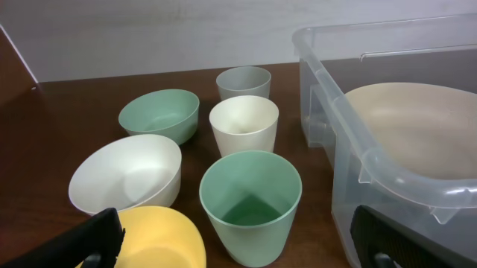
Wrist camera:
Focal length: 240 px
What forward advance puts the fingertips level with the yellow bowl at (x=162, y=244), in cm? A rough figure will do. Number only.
9

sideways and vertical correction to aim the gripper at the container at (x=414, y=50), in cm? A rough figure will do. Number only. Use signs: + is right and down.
(23, -3)

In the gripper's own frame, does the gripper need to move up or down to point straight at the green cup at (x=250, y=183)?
down

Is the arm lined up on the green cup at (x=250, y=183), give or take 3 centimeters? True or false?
False

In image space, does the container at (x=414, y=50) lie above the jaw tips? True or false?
True

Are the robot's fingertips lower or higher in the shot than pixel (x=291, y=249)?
Higher

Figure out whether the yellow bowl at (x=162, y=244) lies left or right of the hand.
left

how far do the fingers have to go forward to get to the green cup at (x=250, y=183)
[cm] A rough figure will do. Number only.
12

